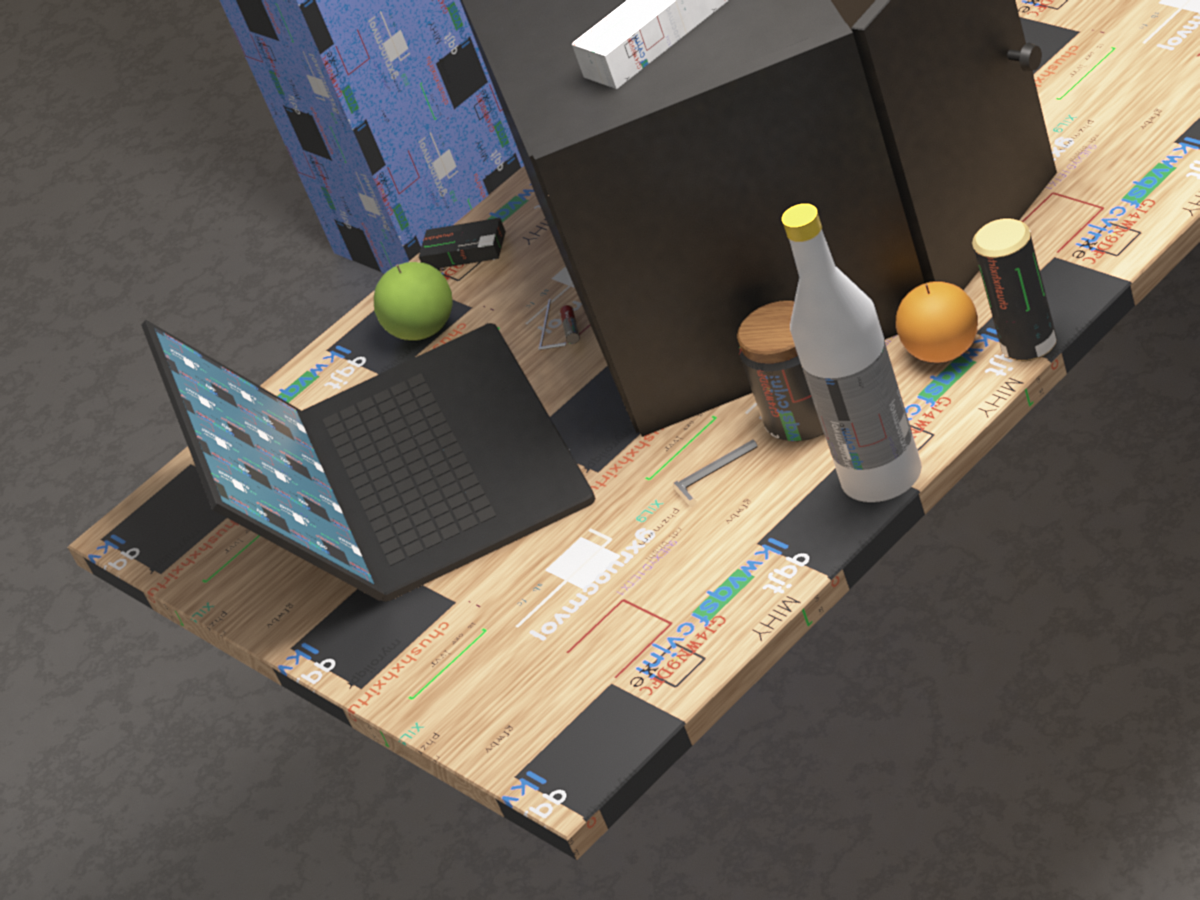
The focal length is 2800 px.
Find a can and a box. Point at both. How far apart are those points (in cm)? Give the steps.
Can: pixel (1014, 289), depth ≈ 255.1 cm
Box: pixel (463, 243), depth ≈ 299.8 cm
Offset in the image plane ≈ 53.0 cm
Depth offset = 299.8 - 255.1 = 44.7 cm
Distance = sqrt(offset in the image plane^2 + depth offset^2) = sqrt(53.0^2 + 44.7^2) = 69.3 cm
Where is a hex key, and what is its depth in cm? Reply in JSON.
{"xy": [710, 470], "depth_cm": 262.0}
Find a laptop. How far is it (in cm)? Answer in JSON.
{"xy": [380, 460], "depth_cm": 277.0}
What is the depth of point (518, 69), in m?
2.612
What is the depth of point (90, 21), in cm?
513.0
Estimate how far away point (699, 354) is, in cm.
265.4
